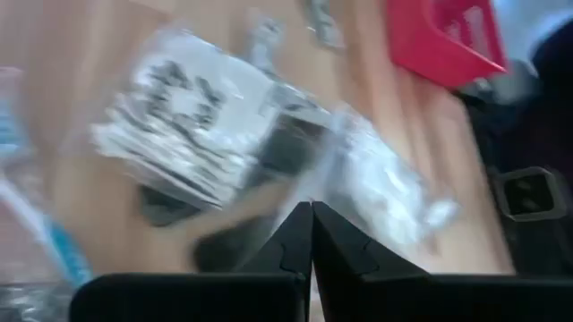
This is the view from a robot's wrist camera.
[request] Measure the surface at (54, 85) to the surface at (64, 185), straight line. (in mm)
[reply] 57 millimeters
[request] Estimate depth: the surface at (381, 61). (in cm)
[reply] 29.3 centimeters
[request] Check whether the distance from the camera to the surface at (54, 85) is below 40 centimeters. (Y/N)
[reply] Y
